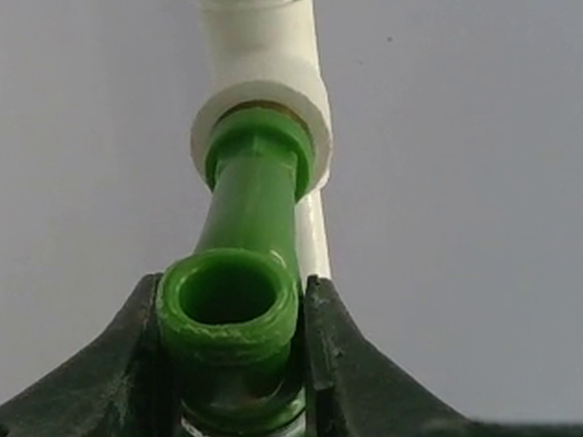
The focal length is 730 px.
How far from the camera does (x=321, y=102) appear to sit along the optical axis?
18.7cm

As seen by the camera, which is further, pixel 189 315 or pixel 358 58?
pixel 358 58

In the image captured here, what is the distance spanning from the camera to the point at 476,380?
26.97 inches

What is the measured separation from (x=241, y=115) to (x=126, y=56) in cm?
48.9

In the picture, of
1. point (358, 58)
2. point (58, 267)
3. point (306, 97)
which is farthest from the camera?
point (58, 267)

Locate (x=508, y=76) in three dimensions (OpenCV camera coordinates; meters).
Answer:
(0.187, -0.123, 0.629)

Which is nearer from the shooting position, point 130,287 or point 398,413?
point 398,413

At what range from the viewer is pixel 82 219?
66.1 centimetres

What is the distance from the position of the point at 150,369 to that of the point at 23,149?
597mm

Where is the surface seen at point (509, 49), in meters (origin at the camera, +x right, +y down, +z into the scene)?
(0.188, -0.146, 0.624)

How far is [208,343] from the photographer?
109 millimetres

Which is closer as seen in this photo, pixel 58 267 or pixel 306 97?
pixel 306 97

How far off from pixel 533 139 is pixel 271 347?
577 millimetres

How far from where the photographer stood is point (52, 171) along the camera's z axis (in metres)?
0.65

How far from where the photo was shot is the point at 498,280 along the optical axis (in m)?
0.67

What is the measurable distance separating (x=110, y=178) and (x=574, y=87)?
0.42 m

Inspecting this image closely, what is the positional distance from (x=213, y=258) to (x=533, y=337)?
613 mm

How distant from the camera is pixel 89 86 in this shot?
25.10 inches

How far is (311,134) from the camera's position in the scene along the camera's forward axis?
0.609ft

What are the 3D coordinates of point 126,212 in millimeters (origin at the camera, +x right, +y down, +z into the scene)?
(-151, -6, 660)

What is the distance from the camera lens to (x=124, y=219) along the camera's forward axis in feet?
2.17

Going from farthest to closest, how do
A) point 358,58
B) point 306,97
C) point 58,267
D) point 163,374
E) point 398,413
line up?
1. point 58,267
2. point 358,58
3. point 306,97
4. point 163,374
5. point 398,413

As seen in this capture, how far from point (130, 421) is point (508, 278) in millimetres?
621
